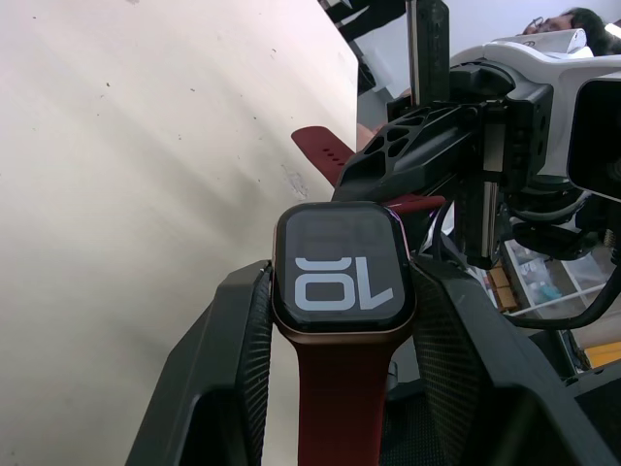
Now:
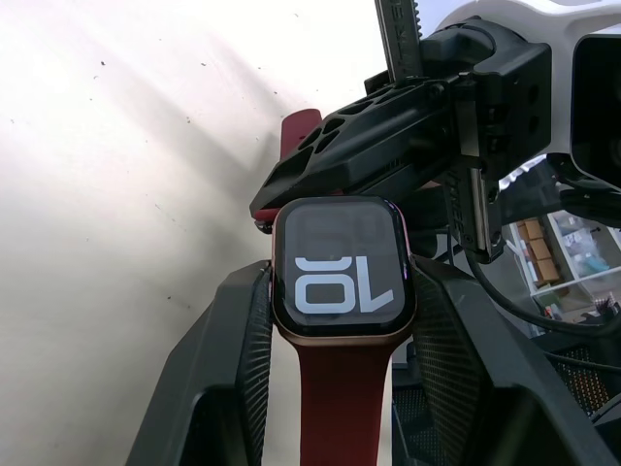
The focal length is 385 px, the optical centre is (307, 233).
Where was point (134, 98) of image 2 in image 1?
[132, 115]
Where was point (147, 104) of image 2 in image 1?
[143, 121]
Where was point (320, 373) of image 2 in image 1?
on the gripper
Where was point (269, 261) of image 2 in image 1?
on the gripper
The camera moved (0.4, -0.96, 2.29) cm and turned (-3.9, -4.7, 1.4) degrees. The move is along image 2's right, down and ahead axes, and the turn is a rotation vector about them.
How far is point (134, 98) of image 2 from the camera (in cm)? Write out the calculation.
Same point in image 1: (132, 115)
Lens distortion: small
With the camera's turn undone = (132, 115) rotated by (3.9, 4.7, -1.4) degrees = (162, 94)
Parallax in x = 162 - 134 = 28 px
Pixels from centre = 162 - 307 = -145 px
Depth = (focal length × move right - pixels from centre × move ahead) / parallax = (385 × 0.4 - (-145) × 2.29) / 28 = (154 - (-332.05)) / 28 = 486.05 / 28 = 17.4 cm
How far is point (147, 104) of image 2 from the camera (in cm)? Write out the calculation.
Same point in image 1: (143, 121)
Lens distortion: small
With the camera's turn undone = (143, 121) rotated by (3.9, 4.7, -1.4) degrees = (173, 100)
Parallax in x = 173 - 147 = 26 px
Pixels from centre = 173 - 307 = -134 px
Depth = (focal length × move right - pixels from centre × move ahead) / parallax = (385 × 0.4 - (-134) × 2.29) / 26 = (154 - (-306.86)) / 26 = 460.86 / 26 = 17.7 cm
